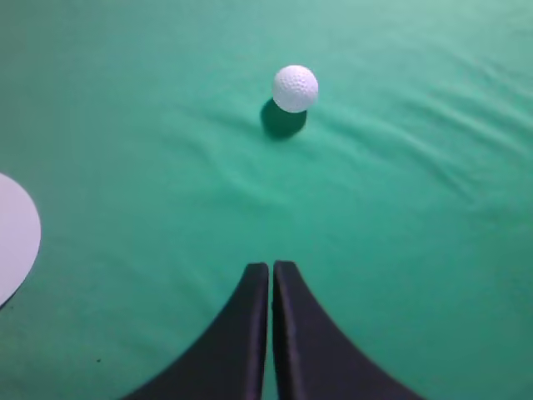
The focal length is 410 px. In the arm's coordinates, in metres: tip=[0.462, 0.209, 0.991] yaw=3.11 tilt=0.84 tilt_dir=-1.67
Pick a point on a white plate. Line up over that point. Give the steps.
White plate: at (15, 236)
Going straight down, the gripper lands at: (248, 351)
Offset right in the picture ≈ -0.170 m
Offset up in the picture ≈ 0.074 m
Picture right, in the arm's axes = (cos(yaw), sin(yaw)) = (cos(3.11), sin(3.11)) = (-1.000, 0.032)
Picture up, in the arm's axes = (-sin(yaw), cos(yaw)) = (-0.032, -1.000)
Move = offset right * picture right + offset up * picture up = -0.170 * (-1.000, 0.032) + 0.074 * (-0.032, -1.000) = (0.168, -0.079) m
Target = tip + move = (0.462, 0.209) + (0.168, -0.079) = (0.630, 0.130) m
Length of the move = sqrt(0.168^2 + (-0.079)^2) = 0.186 m
Lined up already (within 0.02 m)? 0.186 >= 0.02, so no
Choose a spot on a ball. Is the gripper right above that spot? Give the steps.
Ball: at (296, 87)
Going straight down, the gripper lands at: (248, 351)
Offset right in the picture ≈ 0.031 m
Offset up in the picture ≈ 0.195 m
Picture right, in the arm's axes = (cos(yaw), sin(yaw)) = (cos(3.11), sin(3.11)) = (-1.000, 0.032)
Picture up, in the arm's axes = (-sin(yaw), cos(yaw)) = (-0.032, -1.000)
Move = offset right * picture right + offset up * picture up = 0.031 * (-1.000, 0.032) + 0.195 * (-0.032, -1.000) = (-0.037, -0.194) m
Target = tip + move = (0.462, 0.209) + (-0.037, -0.194) = (0.425, 0.015) m
Length of the move = sqrt((-0.037)^2 + (-0.194)^2) = 0.197 m
Lined up (within 0.02 m)? 0.197 >= 0.02, so no
